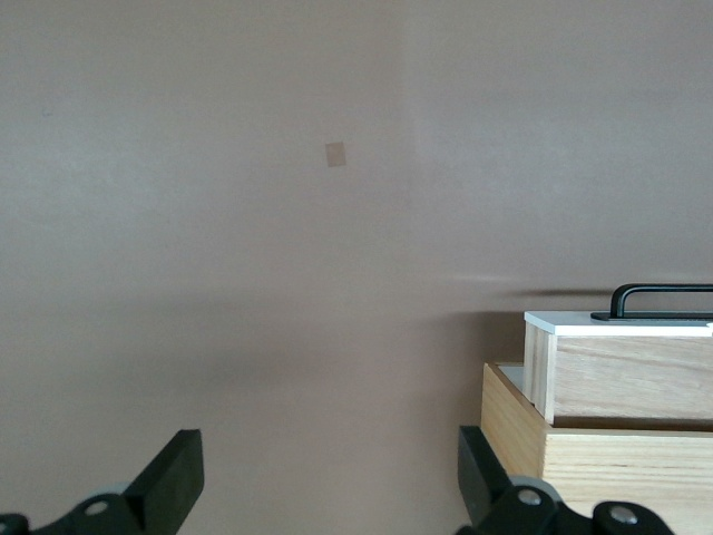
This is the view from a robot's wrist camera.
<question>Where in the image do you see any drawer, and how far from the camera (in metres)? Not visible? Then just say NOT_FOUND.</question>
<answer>(623, 373), 0.404 meters</answer>
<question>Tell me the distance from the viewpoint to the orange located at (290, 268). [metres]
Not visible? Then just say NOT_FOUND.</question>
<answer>NOT_FOUND</answer>
